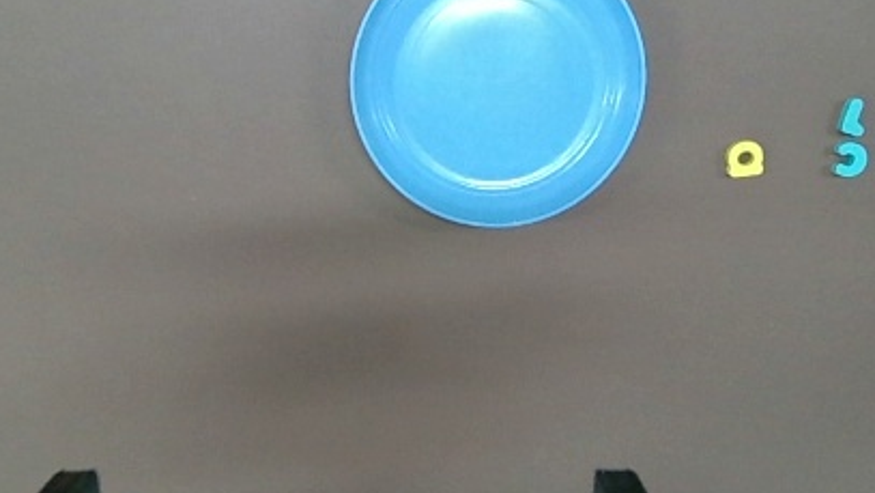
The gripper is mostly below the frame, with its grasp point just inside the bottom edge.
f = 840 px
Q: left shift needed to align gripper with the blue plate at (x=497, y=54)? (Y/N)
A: N.
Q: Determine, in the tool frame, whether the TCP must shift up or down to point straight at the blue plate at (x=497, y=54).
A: Up.
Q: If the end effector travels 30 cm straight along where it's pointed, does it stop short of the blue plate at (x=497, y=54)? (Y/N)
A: Y.
